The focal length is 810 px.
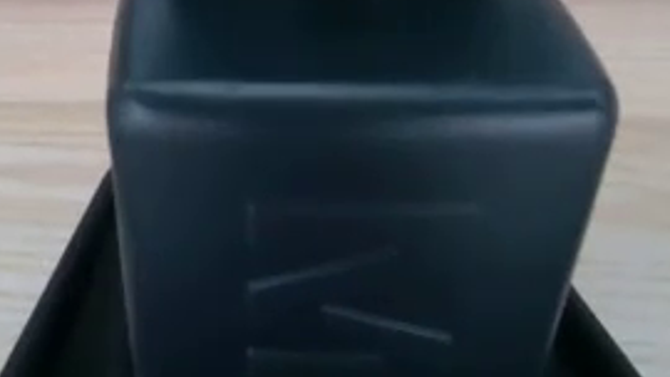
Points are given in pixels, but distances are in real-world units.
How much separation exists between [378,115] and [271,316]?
0.76 inches

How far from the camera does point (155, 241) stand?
0.203 feet

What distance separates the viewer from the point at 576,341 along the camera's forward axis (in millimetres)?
96

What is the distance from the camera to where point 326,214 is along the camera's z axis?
62 mm

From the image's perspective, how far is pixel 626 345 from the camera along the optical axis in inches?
6.54

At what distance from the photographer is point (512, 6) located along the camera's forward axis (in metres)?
0.069

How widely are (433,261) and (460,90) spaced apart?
0.014 m

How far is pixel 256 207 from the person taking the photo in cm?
6.1

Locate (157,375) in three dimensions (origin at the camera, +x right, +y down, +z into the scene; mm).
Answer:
(-15, 16, 70)

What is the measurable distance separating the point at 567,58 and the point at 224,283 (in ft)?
0.100

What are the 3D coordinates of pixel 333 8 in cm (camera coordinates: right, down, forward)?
(0.0, -1.4, 6.6)

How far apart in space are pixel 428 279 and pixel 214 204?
0.018 meters

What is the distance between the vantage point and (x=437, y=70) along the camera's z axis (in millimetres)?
60

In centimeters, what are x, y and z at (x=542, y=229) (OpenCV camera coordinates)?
(1.5, 0.3, 6.4)

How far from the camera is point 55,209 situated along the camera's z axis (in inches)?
8.23

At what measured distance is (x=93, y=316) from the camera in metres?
0.090

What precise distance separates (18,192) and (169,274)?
17.0 cm
